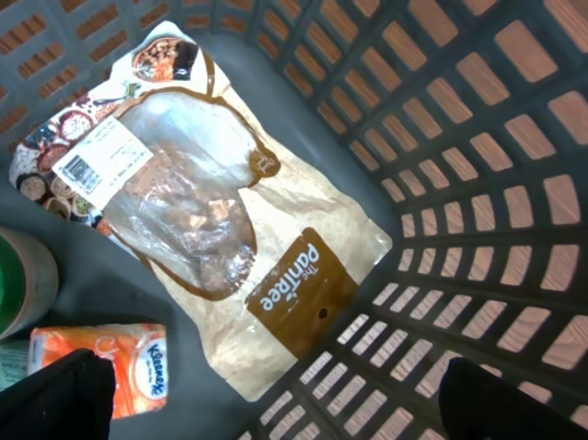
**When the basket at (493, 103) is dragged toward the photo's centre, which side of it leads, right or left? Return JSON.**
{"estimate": "left"}

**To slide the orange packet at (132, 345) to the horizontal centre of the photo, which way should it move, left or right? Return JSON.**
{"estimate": "right"}

